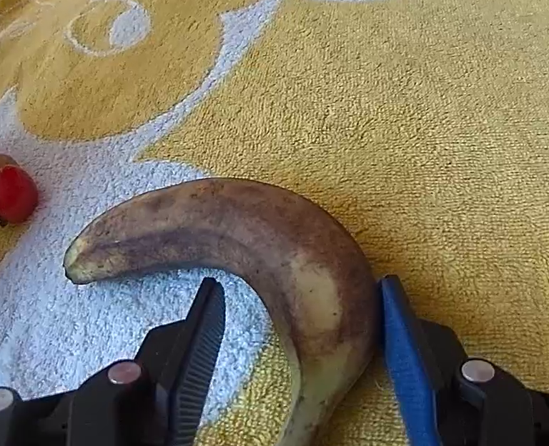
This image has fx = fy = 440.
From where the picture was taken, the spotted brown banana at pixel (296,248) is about 0.118 meters away.
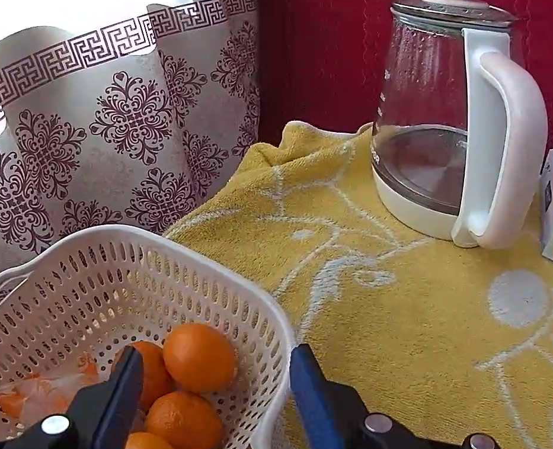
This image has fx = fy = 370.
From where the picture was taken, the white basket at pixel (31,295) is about 0.180 meters away.
